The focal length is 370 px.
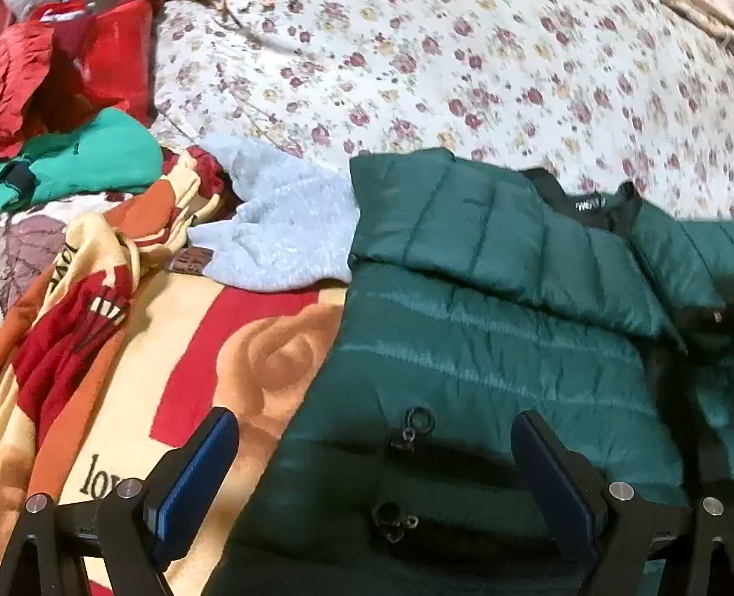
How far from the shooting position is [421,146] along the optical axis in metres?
0.436

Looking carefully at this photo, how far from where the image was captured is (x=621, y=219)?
344 millimetres

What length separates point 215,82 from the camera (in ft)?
1.534

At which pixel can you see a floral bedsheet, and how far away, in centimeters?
(438, 46), 42.2 centimeters

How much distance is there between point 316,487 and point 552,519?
0.085 meters

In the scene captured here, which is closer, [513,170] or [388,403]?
[388,403]

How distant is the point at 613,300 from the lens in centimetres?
22.1

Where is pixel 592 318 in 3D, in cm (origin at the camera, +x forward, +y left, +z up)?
(22.0, -15.5, -1.2)

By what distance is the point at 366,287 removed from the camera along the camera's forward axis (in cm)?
22.1

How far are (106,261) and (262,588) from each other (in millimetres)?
257

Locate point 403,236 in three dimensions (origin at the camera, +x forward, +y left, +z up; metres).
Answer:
(0.243, -0.024, 0.041)

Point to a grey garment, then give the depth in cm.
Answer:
(277, 227), 37.5 cm

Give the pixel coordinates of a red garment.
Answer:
(32, 77)

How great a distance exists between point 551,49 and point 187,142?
21.53 inches

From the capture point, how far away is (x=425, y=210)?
0.860 ft

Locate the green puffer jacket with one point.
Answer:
[469,347]

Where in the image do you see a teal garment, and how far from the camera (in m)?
[99,155], 0.325 m

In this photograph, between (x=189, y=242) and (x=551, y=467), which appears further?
(x=189, y=242)

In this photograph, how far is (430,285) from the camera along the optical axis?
0.230m

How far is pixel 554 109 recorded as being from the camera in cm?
40.6

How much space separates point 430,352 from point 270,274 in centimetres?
15.9

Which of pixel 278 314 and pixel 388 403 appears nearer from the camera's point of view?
pixel 388 403
